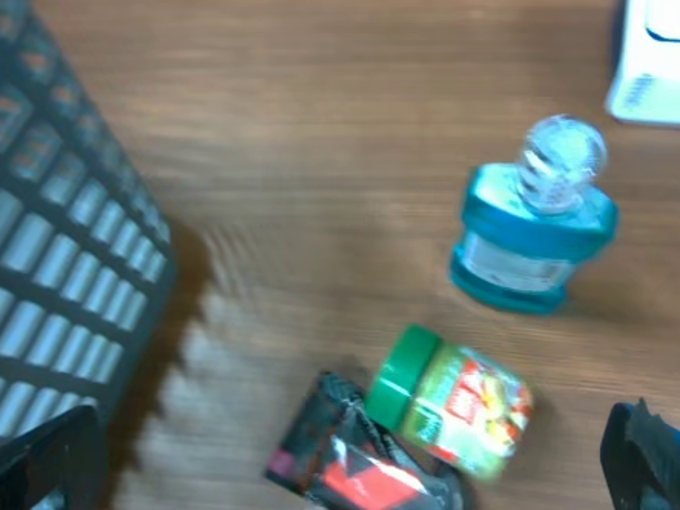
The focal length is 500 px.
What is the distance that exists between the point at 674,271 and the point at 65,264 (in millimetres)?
394

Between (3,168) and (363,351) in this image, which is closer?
(3,168)

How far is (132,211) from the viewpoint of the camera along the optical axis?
0.31m

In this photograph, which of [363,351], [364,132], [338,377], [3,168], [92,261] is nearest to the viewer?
[3,168]

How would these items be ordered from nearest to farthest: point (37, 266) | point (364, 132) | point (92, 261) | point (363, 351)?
point (37, 266)
point (92, 261)
point (363, 351)
point (364, 132)

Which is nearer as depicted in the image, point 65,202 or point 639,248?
point 65,202

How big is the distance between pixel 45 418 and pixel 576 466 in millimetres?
316

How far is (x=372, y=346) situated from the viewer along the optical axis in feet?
1.18

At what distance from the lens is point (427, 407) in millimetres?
276

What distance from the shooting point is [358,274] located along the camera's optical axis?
38.3 cm

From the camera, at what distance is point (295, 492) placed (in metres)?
0.32

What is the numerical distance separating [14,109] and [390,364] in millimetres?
219

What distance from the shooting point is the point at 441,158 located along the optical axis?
41.6 centimetres

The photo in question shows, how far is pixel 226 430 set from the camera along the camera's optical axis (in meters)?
0.35

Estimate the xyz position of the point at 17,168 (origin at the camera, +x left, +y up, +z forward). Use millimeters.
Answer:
(138, 37, 216)

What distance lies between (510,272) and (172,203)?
28.8 cm

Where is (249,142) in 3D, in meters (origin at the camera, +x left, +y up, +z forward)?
(0.081, 0.101, 0.451)

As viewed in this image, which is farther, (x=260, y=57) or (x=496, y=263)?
(x=260, y=57)

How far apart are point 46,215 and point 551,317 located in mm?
317

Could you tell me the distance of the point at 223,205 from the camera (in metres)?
0.43

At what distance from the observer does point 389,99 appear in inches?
17.70

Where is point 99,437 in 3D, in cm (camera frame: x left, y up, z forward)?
(4.5, -3.4, 9.5)

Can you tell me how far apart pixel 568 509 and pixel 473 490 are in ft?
0.19
